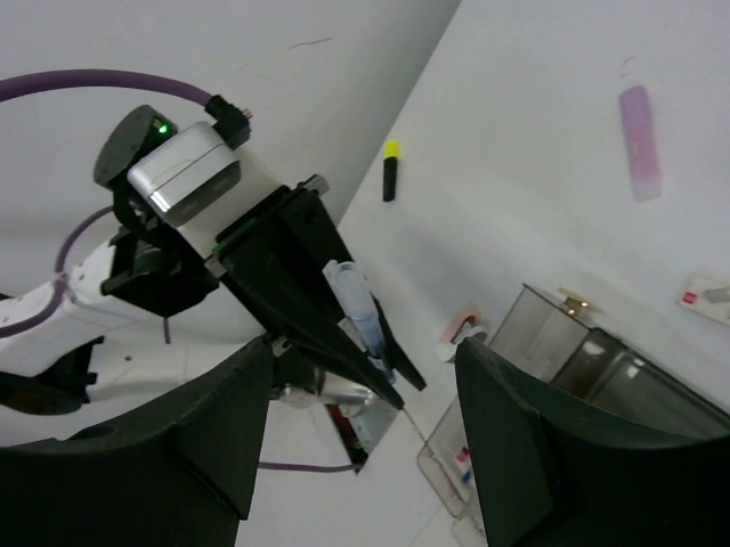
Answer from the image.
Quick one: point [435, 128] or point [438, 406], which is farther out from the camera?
point [435, 128]
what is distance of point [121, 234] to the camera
approximately 36.4 centimetres
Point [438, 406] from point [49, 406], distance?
approximately 42.8 centimetres
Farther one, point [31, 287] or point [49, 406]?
point [31, 287]
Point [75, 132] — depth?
approximately 66.4 centimetres
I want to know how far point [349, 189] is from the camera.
approximately 91.9 centimetres
